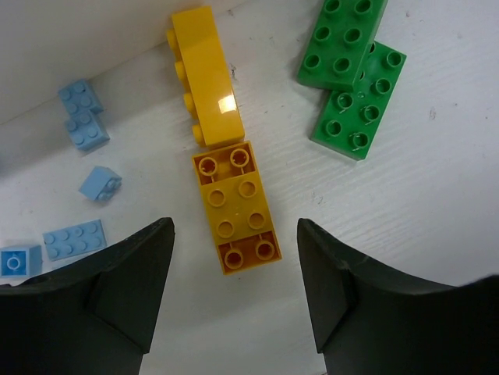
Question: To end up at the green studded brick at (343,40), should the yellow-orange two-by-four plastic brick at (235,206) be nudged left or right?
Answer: Right

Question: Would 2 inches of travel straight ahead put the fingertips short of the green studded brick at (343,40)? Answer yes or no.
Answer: Yes

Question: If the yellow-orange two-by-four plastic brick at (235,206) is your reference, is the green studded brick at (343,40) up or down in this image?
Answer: Up

